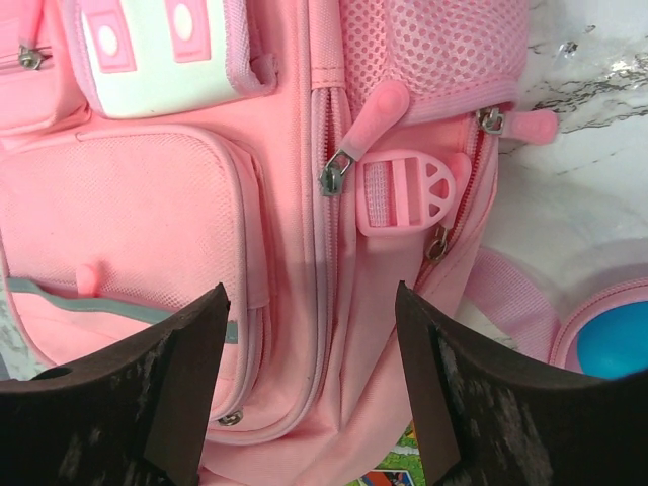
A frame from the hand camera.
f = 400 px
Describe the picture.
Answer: A pink bag with zips, pockets and a buckle lies on a white marble-look surface, with two black gripper fingers in front of it.
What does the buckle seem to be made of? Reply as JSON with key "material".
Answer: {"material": "plastic"}
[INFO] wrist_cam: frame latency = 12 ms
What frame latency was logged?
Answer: The logged frame latency was 12 ms.
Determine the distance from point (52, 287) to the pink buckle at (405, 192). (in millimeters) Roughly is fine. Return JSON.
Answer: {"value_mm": 229}
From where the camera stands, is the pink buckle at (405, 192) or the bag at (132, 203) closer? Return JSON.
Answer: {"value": "pink buckle"}
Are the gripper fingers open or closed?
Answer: The gripper fingers are open.
